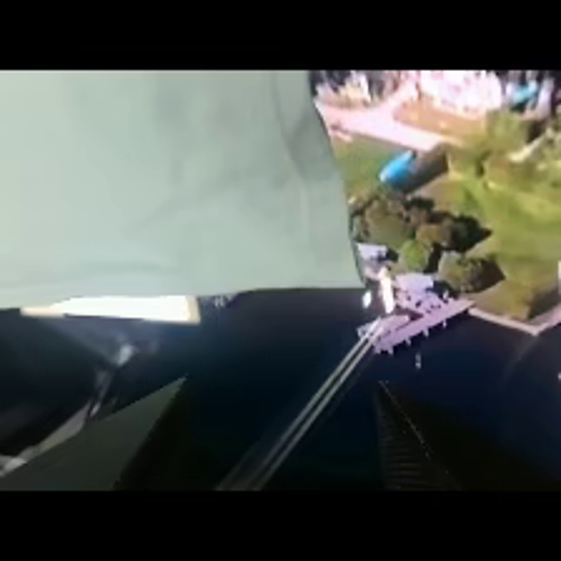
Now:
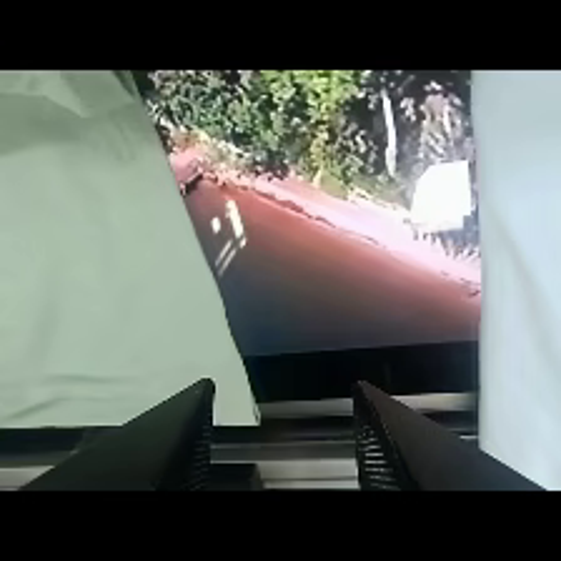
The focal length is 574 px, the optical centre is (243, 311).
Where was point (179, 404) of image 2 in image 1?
on the gripper
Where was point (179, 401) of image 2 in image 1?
on the gripper
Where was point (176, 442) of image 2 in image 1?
on the gripper
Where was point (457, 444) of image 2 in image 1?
on the gripper
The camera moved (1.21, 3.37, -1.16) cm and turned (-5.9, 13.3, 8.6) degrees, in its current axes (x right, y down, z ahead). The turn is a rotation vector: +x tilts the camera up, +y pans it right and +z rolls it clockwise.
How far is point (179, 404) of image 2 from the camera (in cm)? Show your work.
In image 1: it moves with the camera, so can't triangulate
Depth by eye ≈ 14.3 cm
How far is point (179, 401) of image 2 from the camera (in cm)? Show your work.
In image 1: it moves with the camera, so can't triangulate
Depth by eye ≈ 14.5 cm
